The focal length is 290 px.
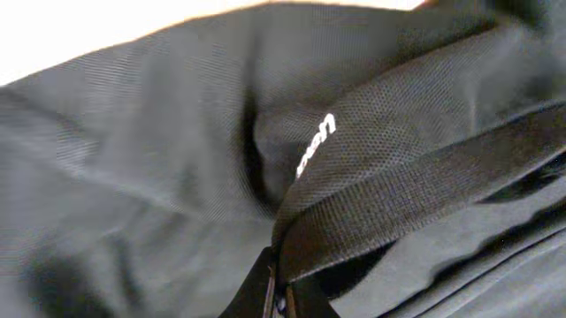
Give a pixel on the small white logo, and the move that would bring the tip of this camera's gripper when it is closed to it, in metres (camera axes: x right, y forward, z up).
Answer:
(317, 143), offset (0.014, 0.018, 0.040)

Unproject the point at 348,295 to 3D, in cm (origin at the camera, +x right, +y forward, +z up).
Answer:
(3.9, 16.9, -8.0)

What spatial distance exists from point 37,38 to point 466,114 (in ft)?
0.556

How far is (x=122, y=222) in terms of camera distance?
129 mm

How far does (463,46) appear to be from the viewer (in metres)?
0.128

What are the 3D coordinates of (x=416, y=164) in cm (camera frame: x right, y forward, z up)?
(4.8, 10.4, -0.2)

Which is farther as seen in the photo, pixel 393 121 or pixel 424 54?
pixel 424 54

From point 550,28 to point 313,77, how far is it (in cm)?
12.0

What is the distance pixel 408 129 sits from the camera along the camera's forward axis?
10.9 cm

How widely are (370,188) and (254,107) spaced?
2.38 inches

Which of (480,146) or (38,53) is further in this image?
(480,146)

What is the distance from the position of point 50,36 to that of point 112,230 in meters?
0.081

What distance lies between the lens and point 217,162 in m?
0.128

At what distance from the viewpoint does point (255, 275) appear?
0.239 ft

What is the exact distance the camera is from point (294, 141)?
12.6 cm

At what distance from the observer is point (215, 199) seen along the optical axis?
132 millimetres

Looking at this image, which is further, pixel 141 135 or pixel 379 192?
pixel 141 135

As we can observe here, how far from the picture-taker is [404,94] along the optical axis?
115 mm
